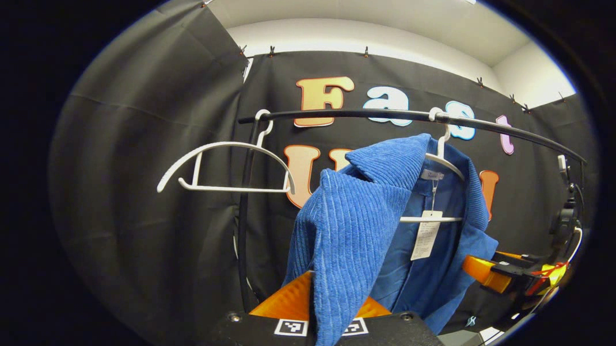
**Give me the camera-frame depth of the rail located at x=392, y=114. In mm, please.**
263

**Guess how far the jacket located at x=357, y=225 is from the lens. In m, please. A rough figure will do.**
0.10

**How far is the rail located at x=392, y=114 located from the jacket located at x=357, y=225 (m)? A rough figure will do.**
0.24

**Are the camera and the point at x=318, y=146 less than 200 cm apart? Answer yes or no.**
yes

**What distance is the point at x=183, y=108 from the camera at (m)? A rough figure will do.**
0.54

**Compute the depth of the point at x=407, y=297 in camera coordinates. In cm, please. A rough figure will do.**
25

